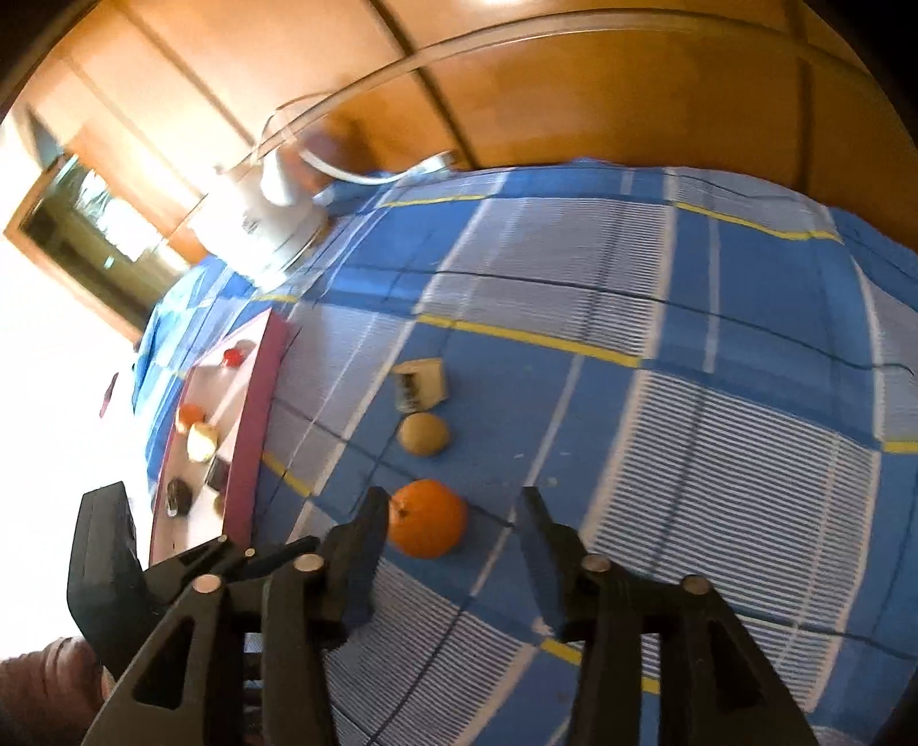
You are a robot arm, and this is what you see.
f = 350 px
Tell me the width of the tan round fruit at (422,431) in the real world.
about 1.2 inches

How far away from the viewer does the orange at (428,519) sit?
about 6.3 inches

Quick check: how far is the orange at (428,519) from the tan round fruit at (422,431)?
about 2.2 inches

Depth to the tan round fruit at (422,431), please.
about 7.8 inches

